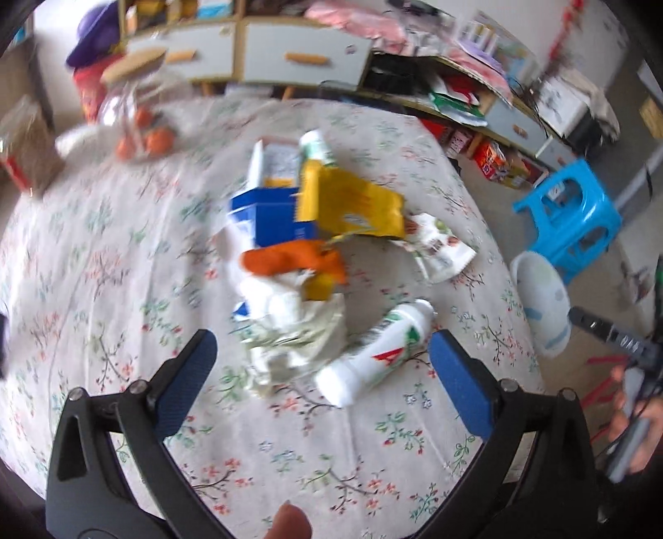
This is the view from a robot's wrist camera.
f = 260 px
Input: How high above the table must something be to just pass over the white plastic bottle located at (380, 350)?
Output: Roughly 35 millimeters.
